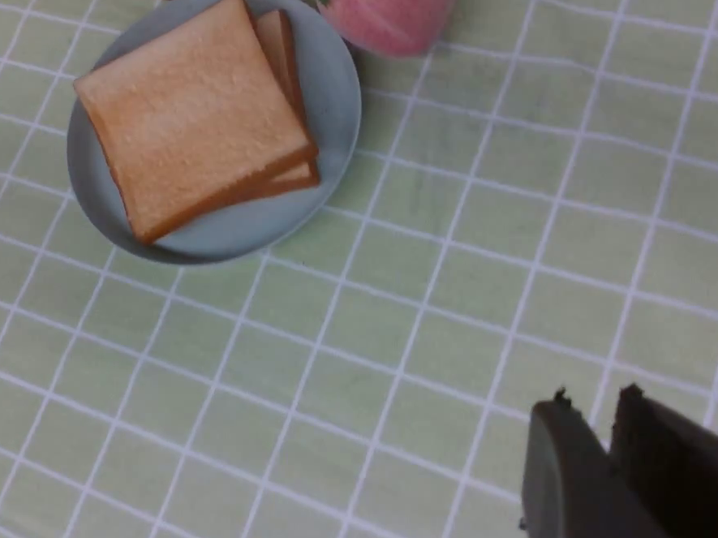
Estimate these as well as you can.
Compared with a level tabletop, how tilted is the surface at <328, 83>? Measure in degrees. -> 24
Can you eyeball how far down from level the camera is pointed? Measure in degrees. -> 69
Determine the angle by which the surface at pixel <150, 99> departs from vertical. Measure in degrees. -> 86
